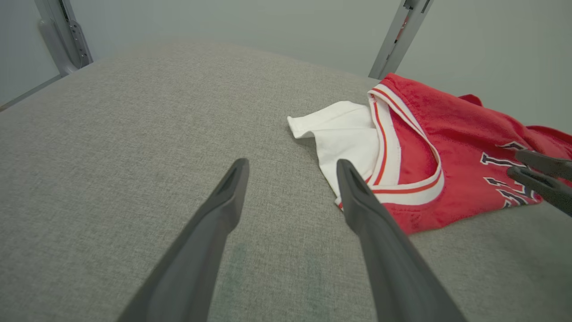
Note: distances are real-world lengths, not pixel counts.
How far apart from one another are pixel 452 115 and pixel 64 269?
1.167ft

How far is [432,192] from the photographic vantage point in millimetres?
185

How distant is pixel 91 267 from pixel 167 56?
29.6 centimetres

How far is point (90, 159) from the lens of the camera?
16.7 centimetres

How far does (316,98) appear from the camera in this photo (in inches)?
11.44

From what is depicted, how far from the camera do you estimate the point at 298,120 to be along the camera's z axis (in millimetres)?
234

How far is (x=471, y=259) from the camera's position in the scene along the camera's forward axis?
16.6cm

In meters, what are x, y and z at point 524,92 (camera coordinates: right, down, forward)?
(0.763, -0.187, 0.657)

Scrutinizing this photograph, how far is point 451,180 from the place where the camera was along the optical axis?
21.0 cm

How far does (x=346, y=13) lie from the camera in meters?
0.589

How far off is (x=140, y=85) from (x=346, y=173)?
26.8 cm

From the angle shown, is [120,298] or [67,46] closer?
[120,298]

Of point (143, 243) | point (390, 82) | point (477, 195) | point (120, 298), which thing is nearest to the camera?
point (120, 298)

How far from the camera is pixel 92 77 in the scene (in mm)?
257

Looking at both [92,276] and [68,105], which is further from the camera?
[68,105]

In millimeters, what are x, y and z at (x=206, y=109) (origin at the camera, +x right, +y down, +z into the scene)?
(-87, -45, 233)

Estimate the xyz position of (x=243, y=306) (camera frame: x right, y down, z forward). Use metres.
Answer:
(-0.025, 0.090, 0.123)

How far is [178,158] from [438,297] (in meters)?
0.186

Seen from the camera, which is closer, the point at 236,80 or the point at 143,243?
the point at 143,243

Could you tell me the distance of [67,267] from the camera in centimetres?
11.8

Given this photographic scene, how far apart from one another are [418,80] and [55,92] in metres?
0.832

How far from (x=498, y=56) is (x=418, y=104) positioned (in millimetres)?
629

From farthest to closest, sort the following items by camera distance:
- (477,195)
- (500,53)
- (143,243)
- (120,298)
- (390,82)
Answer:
(500,53) > (390,82) > (477,195) > (143,243) > (120,298)
